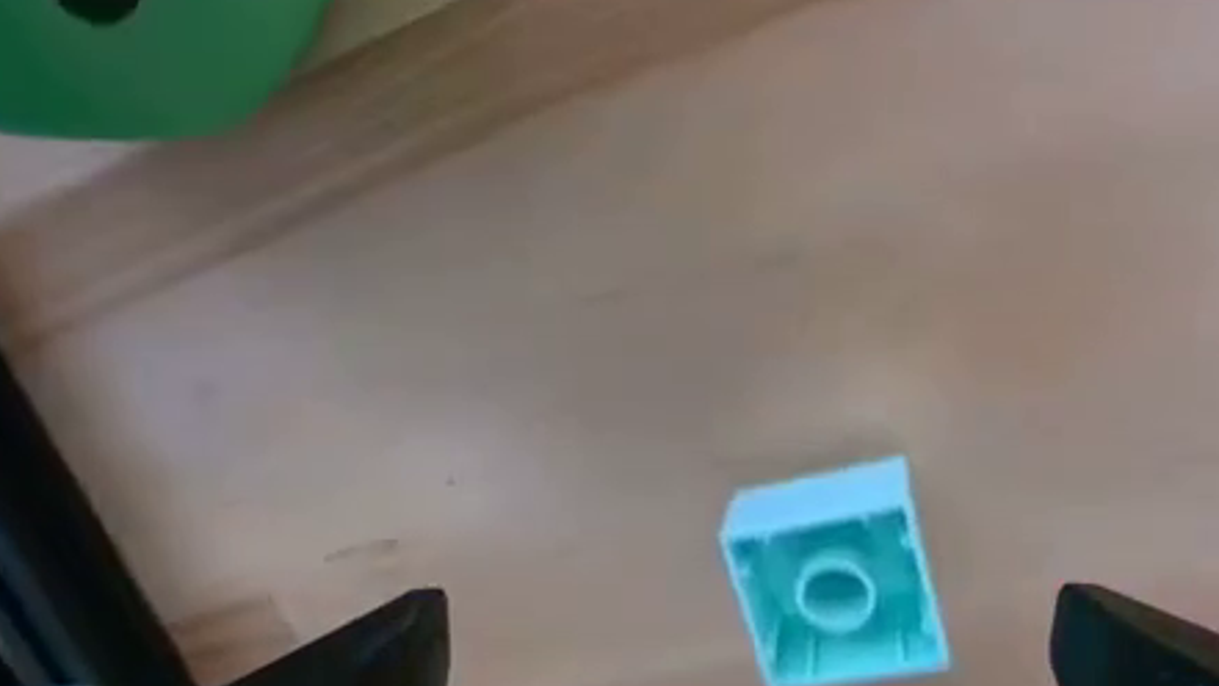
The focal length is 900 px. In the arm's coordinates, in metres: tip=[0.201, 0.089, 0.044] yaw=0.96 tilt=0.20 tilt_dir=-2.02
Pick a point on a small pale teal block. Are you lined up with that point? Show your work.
Small pale teal block: at (822, 543)
Spot straight below the gripper: (795, 445)
Gap right in the image ≈ 0.006 m
Gap up in the image ≈ -0.010 m
Image right, in the arm's axes = (cos(yaw), sin(yaw)) = (cos(0.96), sin(0.96)) = (0.574, 0.819)
Image up, in the arm's axes = (-sin(yaw), cos(yaw)) = (-0.819, 0.574)
Move = gap right * image right + gap up * image up = 0.006 * (0.574, 0.819) + (-0.010) * (-0.819, 0.574) = (0.012, -0.001) m
Target = tip + move = (0.201, 0.089) + (0.012, -0.001) = (0.213, 0.088) m
Distance to move = sqrt(0.012^2 + (-0.001)^2) = 0.012 m
Lined up (within 0.02 m)? 0.012 < 0.02, so yes
